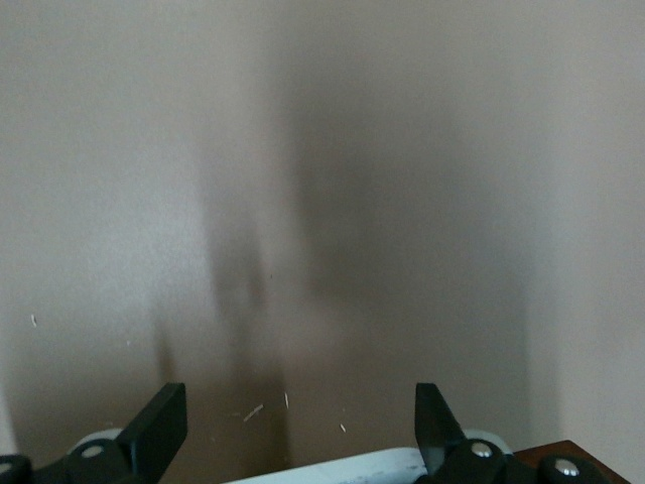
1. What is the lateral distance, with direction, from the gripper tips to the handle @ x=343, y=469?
1.6 cm to the right
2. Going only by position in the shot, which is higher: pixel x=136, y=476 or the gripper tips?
the gripper tips
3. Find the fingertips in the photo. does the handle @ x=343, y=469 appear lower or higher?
lower
